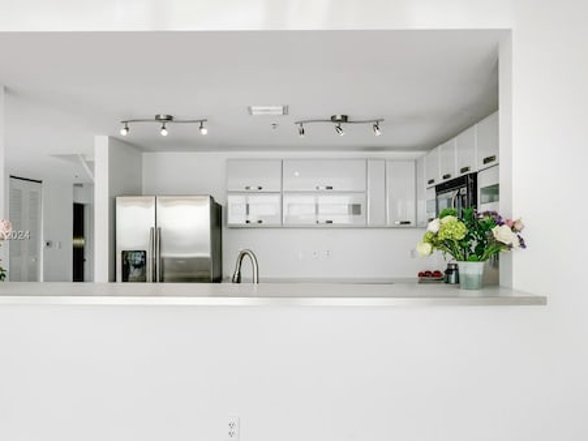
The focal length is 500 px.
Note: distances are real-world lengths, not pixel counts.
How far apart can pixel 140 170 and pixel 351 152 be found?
7.19ft

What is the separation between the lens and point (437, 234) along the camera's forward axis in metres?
2.08

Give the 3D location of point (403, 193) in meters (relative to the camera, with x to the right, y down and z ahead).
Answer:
(1.09, -0.26, 5.07)

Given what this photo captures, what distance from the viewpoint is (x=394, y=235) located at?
5.37m

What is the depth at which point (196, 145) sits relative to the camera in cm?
489

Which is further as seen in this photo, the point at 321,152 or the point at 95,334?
the point at 321,152

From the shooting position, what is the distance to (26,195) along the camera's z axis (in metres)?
7.88

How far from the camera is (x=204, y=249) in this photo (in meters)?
4.47

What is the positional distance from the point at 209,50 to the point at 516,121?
1379mm

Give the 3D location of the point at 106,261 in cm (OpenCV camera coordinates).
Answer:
(-172, 38, 455)

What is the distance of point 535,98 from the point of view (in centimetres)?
212

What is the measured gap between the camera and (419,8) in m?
2.11

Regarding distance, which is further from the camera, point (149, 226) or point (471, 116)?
point (149, 226)

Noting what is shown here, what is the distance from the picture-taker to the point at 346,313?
213 cm

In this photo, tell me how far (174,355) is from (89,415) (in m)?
0.45

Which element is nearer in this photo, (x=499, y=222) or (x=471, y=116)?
(x=499, y=222)

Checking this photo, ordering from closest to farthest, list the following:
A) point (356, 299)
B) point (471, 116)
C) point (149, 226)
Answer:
point (356, 299), point (471, 116), point (149, 226)

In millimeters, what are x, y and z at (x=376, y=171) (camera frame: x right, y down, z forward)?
(816, -485, 5058)

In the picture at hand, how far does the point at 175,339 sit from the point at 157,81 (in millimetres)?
1501

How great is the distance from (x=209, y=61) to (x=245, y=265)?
305cm

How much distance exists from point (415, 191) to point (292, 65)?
112 inches

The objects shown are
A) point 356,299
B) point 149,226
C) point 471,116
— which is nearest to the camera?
point 356,299

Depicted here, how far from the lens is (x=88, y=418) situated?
2099mm
